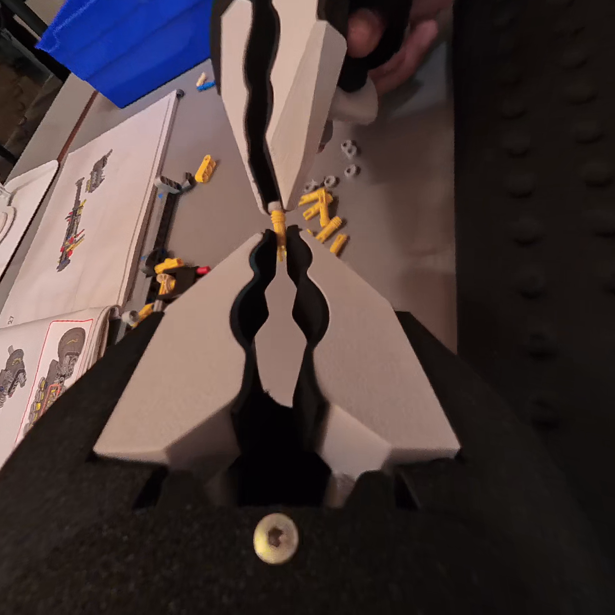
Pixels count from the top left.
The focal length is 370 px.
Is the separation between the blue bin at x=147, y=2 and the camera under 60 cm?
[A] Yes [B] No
A
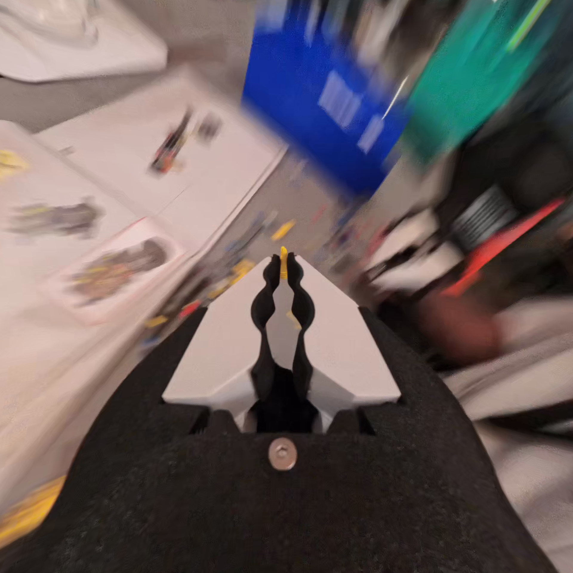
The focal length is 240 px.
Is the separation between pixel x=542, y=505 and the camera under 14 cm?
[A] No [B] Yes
A
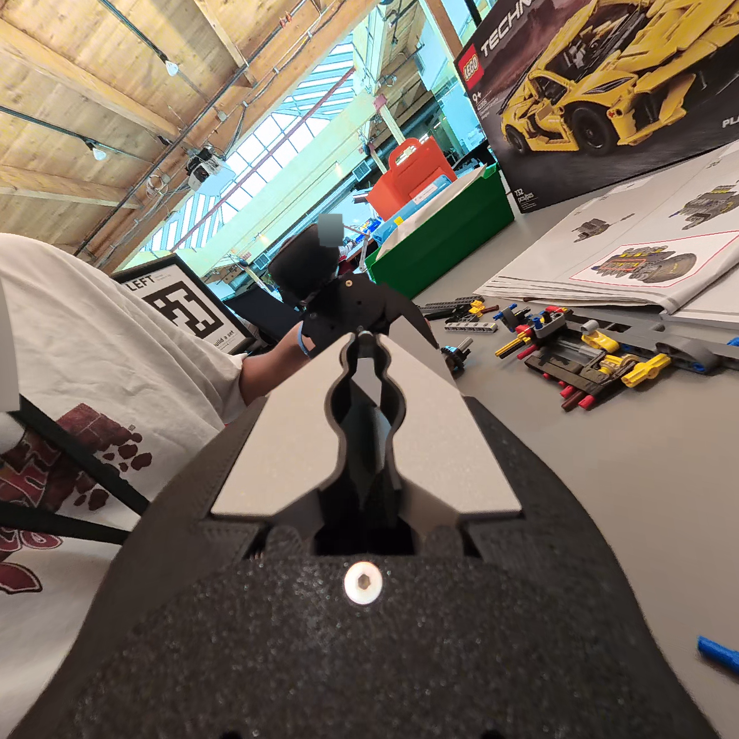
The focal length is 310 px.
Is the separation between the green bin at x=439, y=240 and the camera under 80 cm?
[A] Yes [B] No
A
